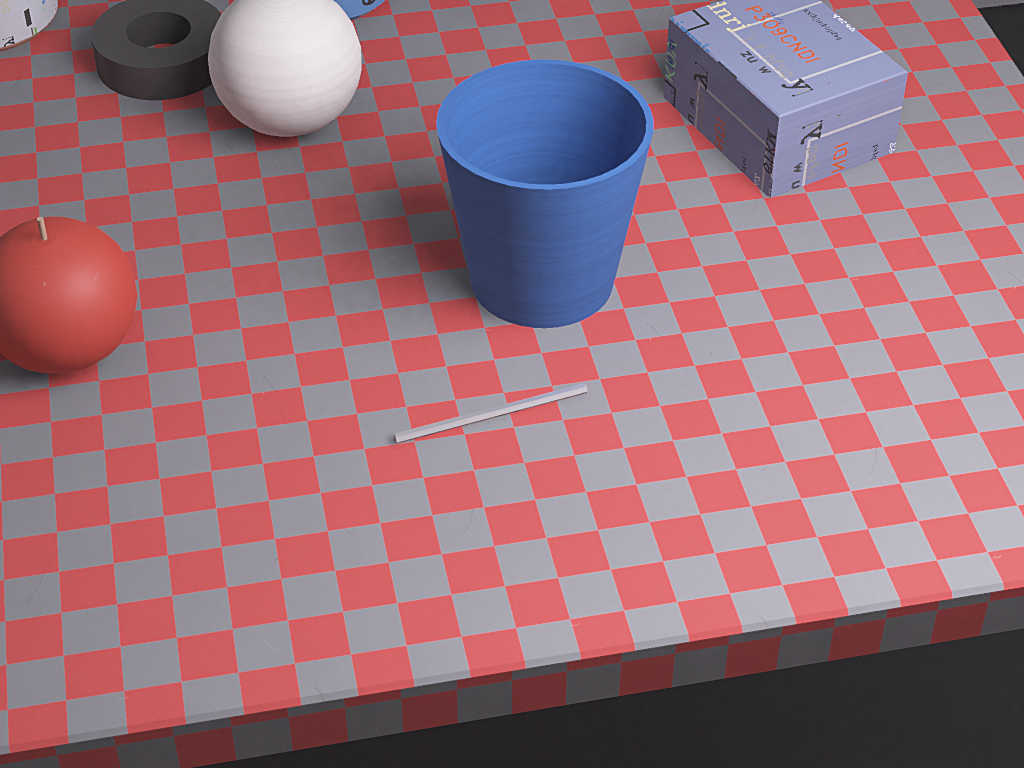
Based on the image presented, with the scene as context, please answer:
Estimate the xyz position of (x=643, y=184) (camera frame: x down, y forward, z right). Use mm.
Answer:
(-93, 916, 61)

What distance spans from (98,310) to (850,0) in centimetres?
45.1

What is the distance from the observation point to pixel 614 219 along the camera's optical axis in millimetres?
807

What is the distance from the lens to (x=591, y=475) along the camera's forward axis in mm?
782

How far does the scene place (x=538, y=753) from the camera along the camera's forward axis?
153.6 cm

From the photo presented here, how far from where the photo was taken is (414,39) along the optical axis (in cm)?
100.1

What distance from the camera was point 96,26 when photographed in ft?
3.200

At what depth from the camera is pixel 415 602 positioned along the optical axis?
0.734m

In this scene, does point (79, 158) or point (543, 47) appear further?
point (543, 47)

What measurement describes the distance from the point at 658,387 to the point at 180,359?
0.201 meters

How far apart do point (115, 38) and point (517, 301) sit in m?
0.275

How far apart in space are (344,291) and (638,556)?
19.5cm

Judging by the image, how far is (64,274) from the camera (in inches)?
30.84

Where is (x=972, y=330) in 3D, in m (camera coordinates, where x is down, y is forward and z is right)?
(-0.023, 0.844, 0.197)

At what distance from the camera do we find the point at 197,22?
0.978m

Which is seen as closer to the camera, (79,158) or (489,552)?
(489,552)

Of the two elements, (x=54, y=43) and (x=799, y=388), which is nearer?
(x=799, y=388)
